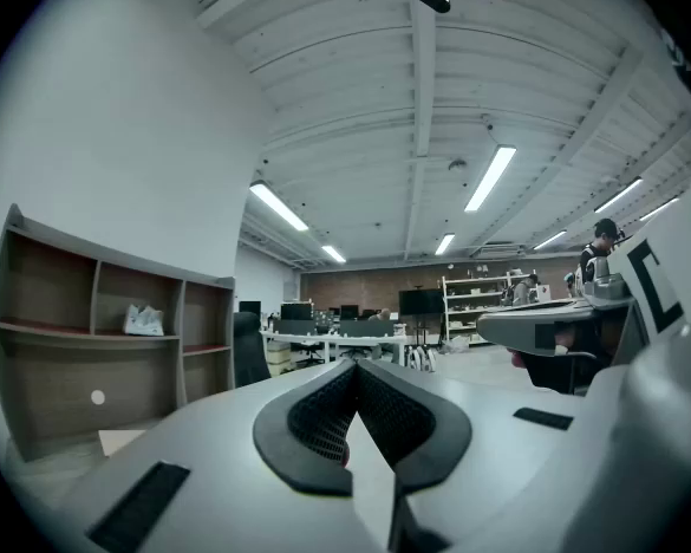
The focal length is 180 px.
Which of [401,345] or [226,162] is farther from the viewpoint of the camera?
[401,345]

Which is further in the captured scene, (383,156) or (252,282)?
(252,282)

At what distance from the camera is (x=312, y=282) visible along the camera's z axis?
5.12 meters

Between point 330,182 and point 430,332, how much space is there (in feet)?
14.16

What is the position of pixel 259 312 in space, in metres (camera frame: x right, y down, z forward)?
(-1.638, 0.688, 3.206)

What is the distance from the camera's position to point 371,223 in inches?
137.14

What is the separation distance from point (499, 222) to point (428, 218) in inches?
63.39

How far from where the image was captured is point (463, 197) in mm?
2445

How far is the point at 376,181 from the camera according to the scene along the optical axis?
2274mm

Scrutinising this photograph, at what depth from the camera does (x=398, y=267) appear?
4865 mm

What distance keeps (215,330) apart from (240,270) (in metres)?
3.69

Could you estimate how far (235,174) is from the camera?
0.91 meters

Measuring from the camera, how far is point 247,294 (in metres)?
4.08

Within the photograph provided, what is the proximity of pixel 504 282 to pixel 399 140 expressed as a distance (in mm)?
4899

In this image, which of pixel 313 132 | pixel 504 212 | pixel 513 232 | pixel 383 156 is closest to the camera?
pixel 313 132

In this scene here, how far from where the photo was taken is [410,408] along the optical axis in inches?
2.40

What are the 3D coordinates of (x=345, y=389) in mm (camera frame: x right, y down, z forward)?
(0, 64, 92)
